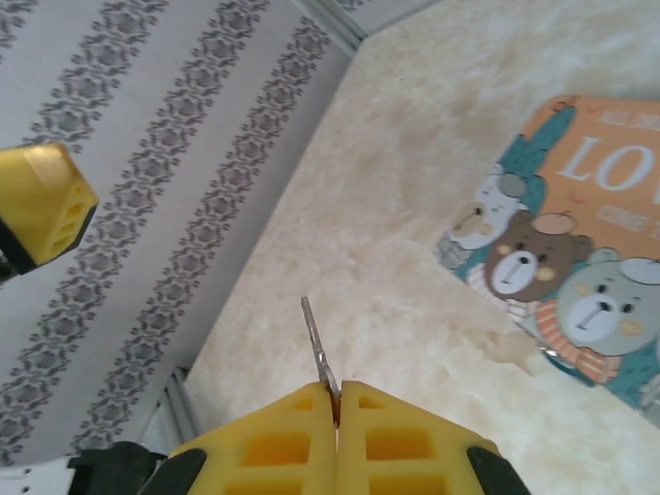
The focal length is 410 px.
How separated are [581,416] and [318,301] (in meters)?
0.306

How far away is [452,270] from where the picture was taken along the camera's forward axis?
0.252 meters

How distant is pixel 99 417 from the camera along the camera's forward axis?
0.702m

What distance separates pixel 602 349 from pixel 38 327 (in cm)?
74.5

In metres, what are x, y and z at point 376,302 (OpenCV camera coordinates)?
(0.047, 0.051, 0.406)

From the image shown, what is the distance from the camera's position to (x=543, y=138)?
243 millimetres

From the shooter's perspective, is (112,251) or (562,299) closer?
(562,299)

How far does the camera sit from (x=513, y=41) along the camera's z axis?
0.420 metres

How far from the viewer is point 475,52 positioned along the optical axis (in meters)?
0.463

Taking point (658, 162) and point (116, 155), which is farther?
point (116, 155)

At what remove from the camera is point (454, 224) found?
0.269 meters

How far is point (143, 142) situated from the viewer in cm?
67.0

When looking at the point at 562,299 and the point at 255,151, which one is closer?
the point at 562,299

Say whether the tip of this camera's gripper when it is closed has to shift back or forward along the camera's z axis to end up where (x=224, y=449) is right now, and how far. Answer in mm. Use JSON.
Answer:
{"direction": "back", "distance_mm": 30}

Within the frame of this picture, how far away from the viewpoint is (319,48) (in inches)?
31.24

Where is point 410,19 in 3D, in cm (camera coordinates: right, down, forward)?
(12.8, -36.9, 63.7)

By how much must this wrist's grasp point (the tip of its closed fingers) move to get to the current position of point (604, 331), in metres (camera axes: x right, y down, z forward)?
(0.117, -0.001, 0.079)

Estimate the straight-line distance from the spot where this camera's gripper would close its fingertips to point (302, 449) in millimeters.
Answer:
23

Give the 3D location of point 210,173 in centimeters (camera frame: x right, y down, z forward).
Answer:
(-21.5, -14.1, 73.1)

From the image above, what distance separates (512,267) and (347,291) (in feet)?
0.811

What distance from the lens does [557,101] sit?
0.810ft

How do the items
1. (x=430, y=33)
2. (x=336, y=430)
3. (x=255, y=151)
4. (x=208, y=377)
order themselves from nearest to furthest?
(x=336, y=430) → (x=430, y=33) → (x=208, y=377) → (x=255, y=151)

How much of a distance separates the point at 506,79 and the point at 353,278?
0.845 ft

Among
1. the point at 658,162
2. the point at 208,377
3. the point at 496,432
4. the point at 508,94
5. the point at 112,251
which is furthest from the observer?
the point at 112,251

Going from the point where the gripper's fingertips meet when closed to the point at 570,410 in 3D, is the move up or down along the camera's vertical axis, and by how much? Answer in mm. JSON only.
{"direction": "down", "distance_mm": 57}

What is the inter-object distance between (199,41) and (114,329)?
51.3cm

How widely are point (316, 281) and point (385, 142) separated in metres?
0.201
